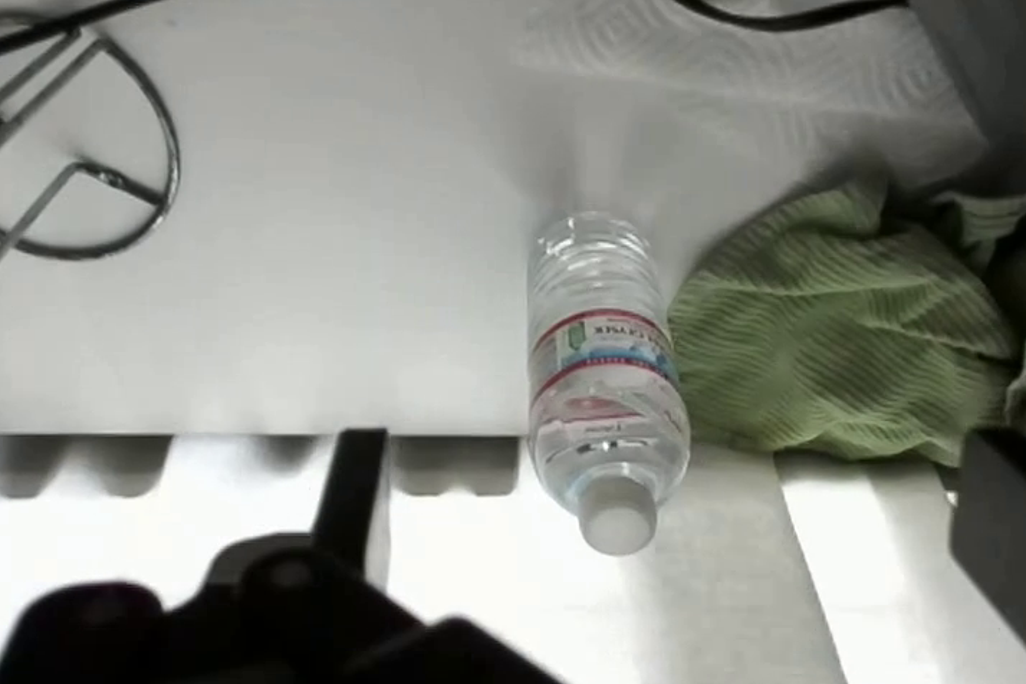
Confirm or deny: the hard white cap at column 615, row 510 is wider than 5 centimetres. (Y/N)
N
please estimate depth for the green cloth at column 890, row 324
The green cloth at column 890, row 324 sits about 50.0 centimetres away.
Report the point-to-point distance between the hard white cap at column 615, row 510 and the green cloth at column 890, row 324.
About 21.2 centimetres.
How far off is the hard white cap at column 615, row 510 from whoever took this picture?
The hard white cap at column 615, row 510 sits about 36.3 centimetres away.
